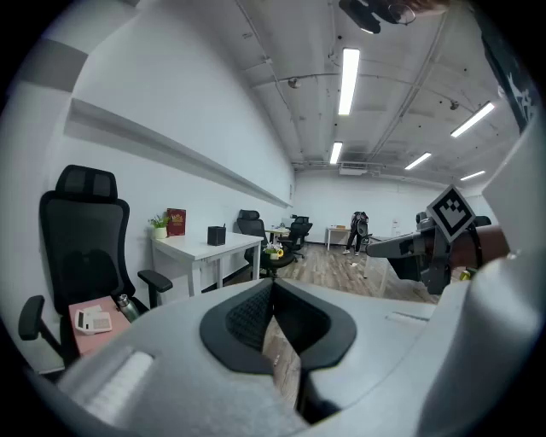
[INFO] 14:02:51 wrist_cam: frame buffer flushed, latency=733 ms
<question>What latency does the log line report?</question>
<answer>The log line reports a latency of 733 ms.</answer>
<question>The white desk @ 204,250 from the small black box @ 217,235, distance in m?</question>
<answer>about 0.14 m</answer>
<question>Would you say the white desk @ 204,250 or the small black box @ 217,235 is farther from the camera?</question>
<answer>the small black box</answer>
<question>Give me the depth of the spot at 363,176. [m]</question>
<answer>about 4.50 m</answer>
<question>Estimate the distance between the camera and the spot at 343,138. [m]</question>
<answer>about 3.16 m</answer>
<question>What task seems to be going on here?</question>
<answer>Moving a gripper through an office</answer>
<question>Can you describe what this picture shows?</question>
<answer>A fisheye view from a gripper shows a white-walled office with desks, black chairs, a wood-look floor and long ceiling lights, with a person standing at the far end.</answer>
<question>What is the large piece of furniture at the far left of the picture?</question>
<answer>A black office chair</answer>
